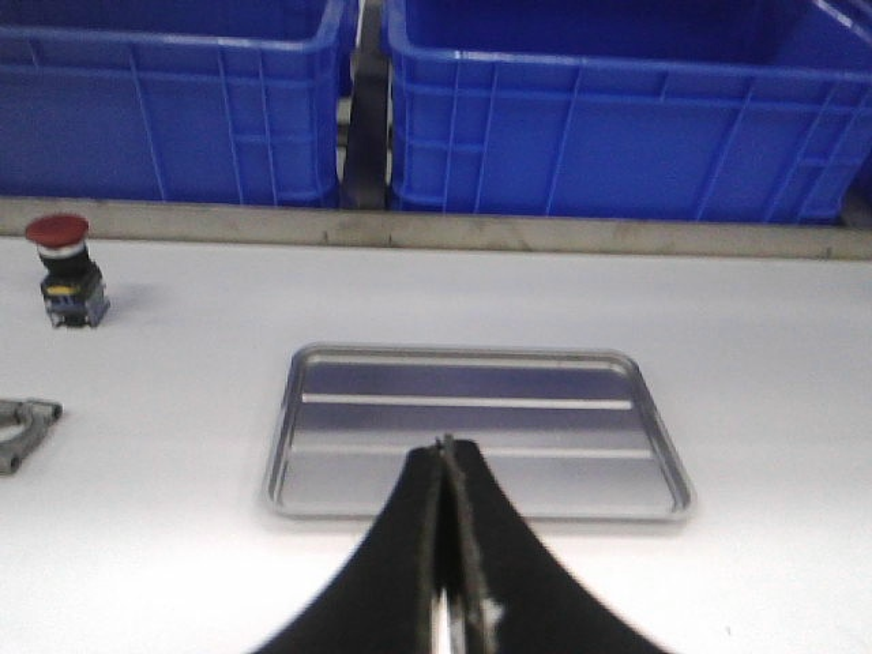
### How far left or right should I steer the arm to line up with the grey metal tray located at column 567, row 429? No need to be exact.
80 mm to the right.

### What's the approach-axis offset to the grey metal tray located at column 567, row 429 from the fingertips? No need to be exact.
273 mm.

